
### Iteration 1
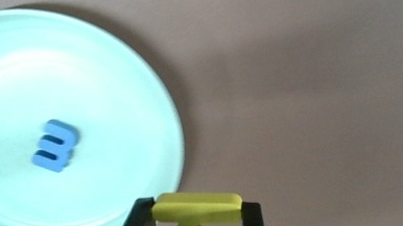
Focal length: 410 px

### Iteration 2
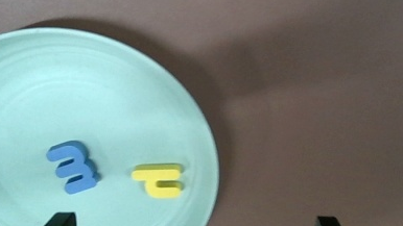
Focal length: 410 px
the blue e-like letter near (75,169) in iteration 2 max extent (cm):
3.7
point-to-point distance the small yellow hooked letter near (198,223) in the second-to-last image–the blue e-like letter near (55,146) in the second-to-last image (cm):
18.4
